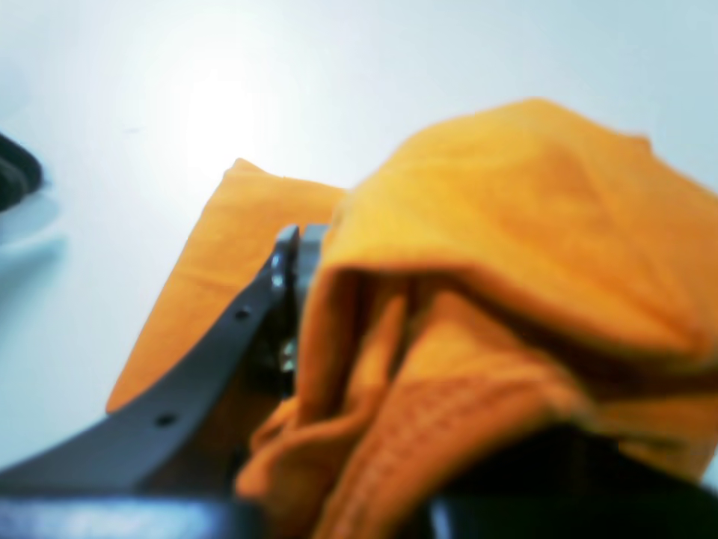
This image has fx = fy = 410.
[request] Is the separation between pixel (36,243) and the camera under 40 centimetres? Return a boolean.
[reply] True
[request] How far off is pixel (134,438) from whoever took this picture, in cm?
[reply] Approximately 5.4 centimetres.
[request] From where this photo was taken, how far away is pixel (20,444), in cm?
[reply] Approximately 20.1 centimetres.
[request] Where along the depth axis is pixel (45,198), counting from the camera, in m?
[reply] Approximately 0.250 metres.
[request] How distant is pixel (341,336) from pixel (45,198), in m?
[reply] Approximately 0.262 metres.
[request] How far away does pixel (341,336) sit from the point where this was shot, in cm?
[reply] Approximately 8.9 centimetres.
